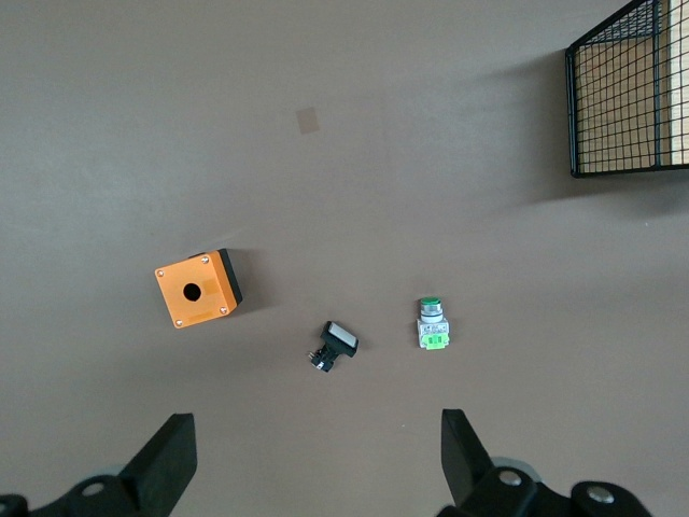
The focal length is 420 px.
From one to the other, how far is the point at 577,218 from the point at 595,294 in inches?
4.21

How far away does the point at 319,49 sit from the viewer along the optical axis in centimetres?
50.8

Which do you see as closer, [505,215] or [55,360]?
[505,215]

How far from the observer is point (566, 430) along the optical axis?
0.58 metres

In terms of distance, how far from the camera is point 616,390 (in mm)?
574

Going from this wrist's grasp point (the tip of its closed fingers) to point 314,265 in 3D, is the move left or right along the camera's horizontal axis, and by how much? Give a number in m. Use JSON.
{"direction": "left", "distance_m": 0.033}

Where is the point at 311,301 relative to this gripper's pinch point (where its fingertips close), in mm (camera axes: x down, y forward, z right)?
(-12, 396, -38)

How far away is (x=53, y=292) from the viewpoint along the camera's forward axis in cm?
56.3

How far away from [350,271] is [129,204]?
0.30 meters

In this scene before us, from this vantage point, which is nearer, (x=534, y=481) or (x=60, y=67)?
(x=534, y=481)

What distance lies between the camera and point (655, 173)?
525 millimetres

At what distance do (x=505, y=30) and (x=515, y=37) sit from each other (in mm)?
14

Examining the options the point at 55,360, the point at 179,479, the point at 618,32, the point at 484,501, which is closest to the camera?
the point at 484,501

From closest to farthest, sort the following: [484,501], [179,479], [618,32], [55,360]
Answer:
[484,501], [179,479], [618,32], [55,360]

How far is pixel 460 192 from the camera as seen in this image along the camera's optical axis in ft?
1.75

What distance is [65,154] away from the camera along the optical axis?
1.749 ft

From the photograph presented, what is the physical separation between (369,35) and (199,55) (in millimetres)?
211

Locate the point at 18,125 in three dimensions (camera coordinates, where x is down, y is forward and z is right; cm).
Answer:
(-17.6, 52.8, -42.0)

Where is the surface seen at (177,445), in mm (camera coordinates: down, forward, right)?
(59, 134, -55)

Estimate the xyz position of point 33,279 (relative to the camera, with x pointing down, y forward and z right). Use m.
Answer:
(0.022, 0.561, -0.426)

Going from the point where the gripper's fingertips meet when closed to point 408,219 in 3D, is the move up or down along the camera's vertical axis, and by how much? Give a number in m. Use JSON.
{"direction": "up", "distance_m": 0.119}

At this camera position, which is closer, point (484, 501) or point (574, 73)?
point (484, 501)

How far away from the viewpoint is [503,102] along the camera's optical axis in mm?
515

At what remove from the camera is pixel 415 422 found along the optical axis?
587 mm

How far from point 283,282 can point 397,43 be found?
0.33 m

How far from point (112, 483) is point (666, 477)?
0.75 m

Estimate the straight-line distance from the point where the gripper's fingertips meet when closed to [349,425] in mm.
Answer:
457
